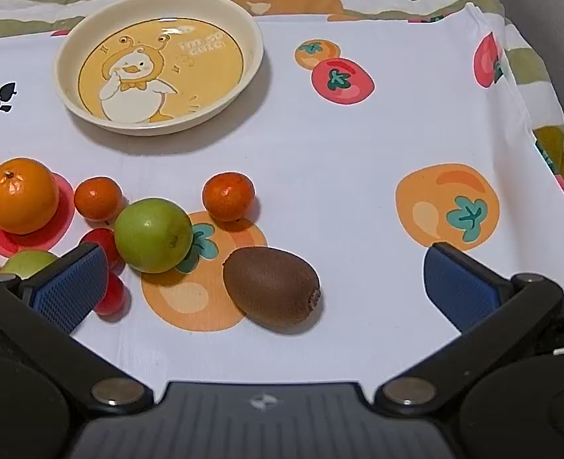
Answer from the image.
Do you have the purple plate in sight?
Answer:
nope
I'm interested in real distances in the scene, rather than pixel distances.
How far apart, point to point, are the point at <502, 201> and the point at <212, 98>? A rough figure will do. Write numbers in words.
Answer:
twenty-seven centimetres
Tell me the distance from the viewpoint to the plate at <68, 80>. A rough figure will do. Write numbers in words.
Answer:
forty-two centimetres
